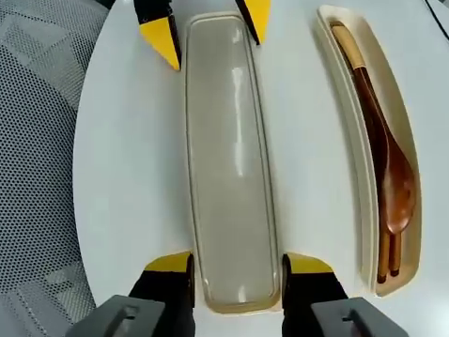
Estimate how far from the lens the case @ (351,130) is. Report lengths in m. 0.121 m
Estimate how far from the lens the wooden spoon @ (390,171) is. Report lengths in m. 0.103 m
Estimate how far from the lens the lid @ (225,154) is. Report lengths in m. 0.129 m
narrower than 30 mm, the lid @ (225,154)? no
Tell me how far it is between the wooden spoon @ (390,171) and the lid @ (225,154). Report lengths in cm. 11.5 cm
